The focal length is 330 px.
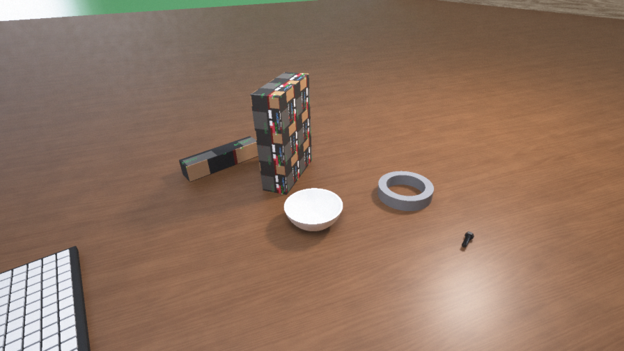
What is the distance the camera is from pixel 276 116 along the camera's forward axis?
60.3cm

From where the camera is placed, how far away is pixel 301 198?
2.088 ft

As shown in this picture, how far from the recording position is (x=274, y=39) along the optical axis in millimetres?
2235

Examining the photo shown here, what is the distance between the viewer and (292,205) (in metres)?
0.623

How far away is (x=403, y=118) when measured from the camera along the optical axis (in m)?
1.020

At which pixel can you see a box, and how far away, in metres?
(219, 158), 0.769 metres

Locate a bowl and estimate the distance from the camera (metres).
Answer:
(313, 209), 0.638 metres

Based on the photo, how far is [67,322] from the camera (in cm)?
43.4

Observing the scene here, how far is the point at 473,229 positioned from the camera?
1.920 ft

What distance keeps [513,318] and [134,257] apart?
1.886 ft

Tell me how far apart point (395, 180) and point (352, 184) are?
3.53 inches

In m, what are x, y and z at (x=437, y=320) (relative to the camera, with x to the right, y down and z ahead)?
(0.164, 0.191, 0.438)

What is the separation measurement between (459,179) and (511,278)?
0.891 feet

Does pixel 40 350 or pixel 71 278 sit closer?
pixel 40 350

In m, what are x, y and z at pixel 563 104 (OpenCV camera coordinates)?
(0.813, -0.230, 1.075)

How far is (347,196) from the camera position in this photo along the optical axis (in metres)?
0.682

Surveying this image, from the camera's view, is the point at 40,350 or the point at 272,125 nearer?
the point at 40,350

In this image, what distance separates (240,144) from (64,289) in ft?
1.463

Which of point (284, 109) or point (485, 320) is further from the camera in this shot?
point (284, 109)
